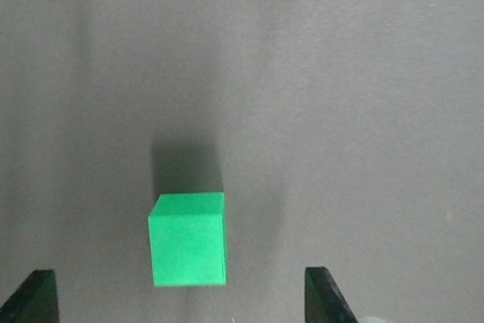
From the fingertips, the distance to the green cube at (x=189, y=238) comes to 39 millimetres.
